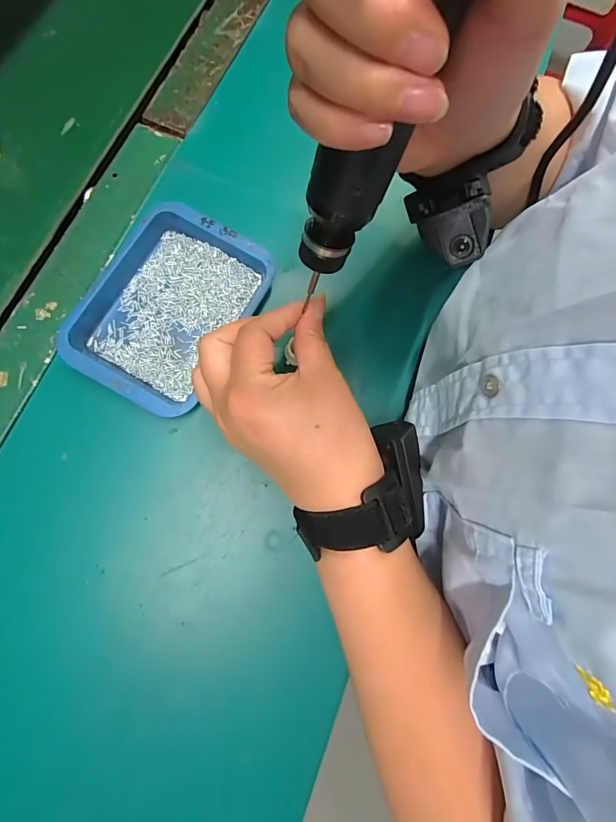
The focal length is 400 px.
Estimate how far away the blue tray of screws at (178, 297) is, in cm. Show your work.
Edges: (218, 222), (109, 389)
Physical size ~ 16.2 cm
Size in the image = sqrt((218 - 109)**2 + (389 - 222)**2) = 199 px
Depth = focal length * physical size / size in the image = 400 * 16.2 / 199 = 32.6 cm
